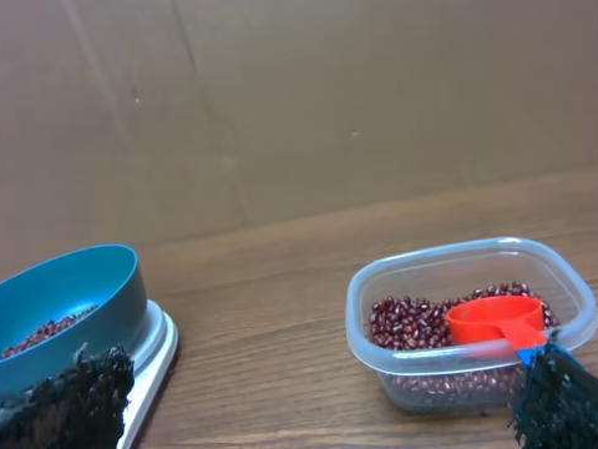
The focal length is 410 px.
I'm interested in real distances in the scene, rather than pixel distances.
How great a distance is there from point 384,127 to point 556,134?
239 millimetres

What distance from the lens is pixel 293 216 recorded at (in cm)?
63.9

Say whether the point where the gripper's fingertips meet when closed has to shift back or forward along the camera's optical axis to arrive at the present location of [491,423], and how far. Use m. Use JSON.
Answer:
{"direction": "forward", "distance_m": 0.166}

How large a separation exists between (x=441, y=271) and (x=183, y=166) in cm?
43.4

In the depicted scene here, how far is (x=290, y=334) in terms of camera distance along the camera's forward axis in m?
0.395

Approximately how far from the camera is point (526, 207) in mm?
490

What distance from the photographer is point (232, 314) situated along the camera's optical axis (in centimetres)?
45.1

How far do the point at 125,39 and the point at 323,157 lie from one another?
1.003 feet

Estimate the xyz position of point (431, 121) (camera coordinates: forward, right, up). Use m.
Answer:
(0.547, 0.184, 0.143)

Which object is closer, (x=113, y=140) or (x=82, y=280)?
(x=82, y=280)

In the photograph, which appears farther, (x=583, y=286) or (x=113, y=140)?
(x=113, y=140)

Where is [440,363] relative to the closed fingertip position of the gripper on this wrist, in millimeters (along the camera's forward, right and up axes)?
(137, 76, -47)

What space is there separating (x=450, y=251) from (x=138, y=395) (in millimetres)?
283

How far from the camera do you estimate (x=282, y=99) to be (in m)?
0.559

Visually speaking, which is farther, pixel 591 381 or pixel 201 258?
pixel 201 258

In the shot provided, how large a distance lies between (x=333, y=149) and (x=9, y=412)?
54.3 centimetres

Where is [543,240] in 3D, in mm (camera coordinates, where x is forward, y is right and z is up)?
(420, 267, -17)

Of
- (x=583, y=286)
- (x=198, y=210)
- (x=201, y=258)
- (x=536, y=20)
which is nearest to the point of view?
(x=583, y=286)

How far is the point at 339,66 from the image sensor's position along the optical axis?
53.0cm

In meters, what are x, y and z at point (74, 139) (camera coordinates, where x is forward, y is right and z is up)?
(0.624, -0.332, 0.127)

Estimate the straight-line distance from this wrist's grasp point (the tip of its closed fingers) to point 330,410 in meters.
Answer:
0.236

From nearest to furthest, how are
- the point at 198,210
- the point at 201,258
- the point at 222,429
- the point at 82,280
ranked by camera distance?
1. the point at 222,429
2. the point at 82,280
3. the point at 201,258
4. the point at 198,210

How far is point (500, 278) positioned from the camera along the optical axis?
0.318 m

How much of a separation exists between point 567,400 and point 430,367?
0.168m

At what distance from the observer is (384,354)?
0.242m

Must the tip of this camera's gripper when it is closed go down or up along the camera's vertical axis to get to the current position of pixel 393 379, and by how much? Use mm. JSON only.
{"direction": "down", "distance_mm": 68}

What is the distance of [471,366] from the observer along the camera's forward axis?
0.744 feet
